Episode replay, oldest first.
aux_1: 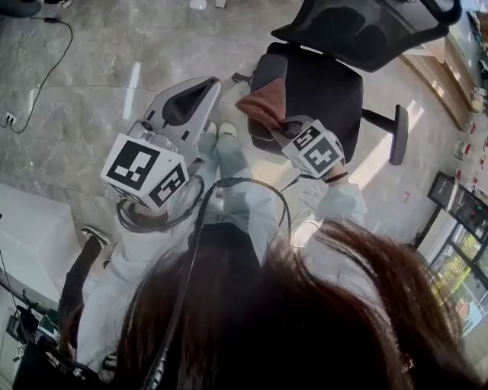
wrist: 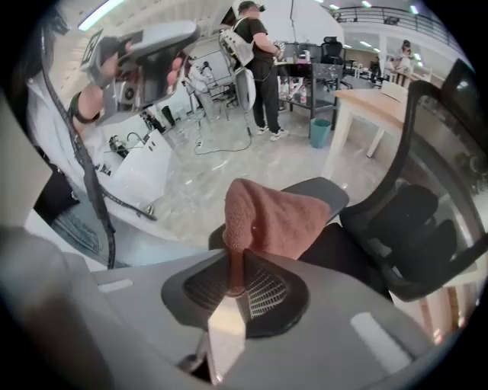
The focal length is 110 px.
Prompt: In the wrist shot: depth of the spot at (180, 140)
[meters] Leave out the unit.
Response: 2.48

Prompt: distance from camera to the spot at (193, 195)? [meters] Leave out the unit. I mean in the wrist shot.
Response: 1.30

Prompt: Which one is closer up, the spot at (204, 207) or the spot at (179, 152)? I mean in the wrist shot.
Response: spot at (204, 207)

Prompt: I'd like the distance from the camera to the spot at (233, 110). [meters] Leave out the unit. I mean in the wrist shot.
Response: 2.57

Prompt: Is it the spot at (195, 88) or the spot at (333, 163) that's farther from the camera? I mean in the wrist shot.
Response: spot at (195, 88)

